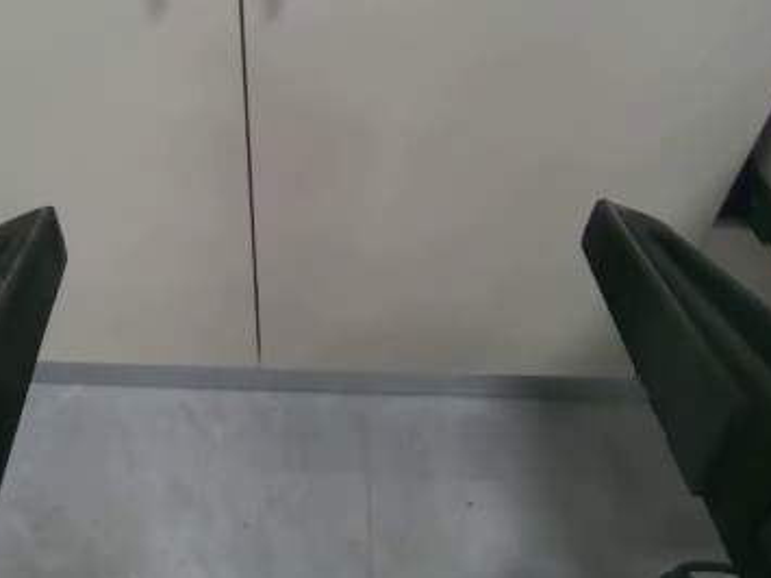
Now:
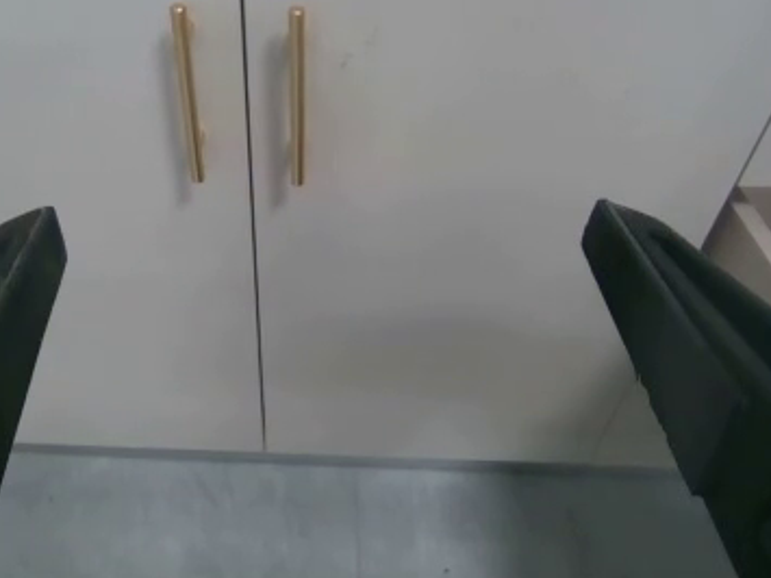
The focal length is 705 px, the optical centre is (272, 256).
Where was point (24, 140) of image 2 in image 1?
out of view
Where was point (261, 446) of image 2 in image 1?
[256, 360]
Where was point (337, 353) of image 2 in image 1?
[344, 229]
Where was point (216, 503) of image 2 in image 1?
[204, 431]
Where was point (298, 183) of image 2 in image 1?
out of view
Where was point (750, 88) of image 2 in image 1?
out of view
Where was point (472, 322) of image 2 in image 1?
[505, 185]
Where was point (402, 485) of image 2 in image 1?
[417, 412]
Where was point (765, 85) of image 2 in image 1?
out of view
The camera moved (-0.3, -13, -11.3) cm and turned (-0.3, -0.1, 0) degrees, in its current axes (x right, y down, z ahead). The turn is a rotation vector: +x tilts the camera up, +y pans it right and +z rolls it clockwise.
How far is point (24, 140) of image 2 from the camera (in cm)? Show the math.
Match in image 1: out of view, so can't triangulate
Depth ≈ 57.0 cm
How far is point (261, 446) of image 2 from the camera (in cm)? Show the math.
Match in image 1: (256, 360)
Lens distortion: small
With the camera's turn undone = (256, 360) rotated by (0.3, 0.1, 0) degrees = (257, 356)
Parallax in y = 356 − 446 = -90 px
Pixels from centre = 356 − 256 = 100 px
Depth = (focal length × move down − pixels from centre × move ahead) ÷ parallax = (705 × (-13) − 100 × (-11.3)) ÷ (-90) = (-9165 − (-1130)) ÷ (-90) = -8035 ÷ (-90) = 89.3 cm
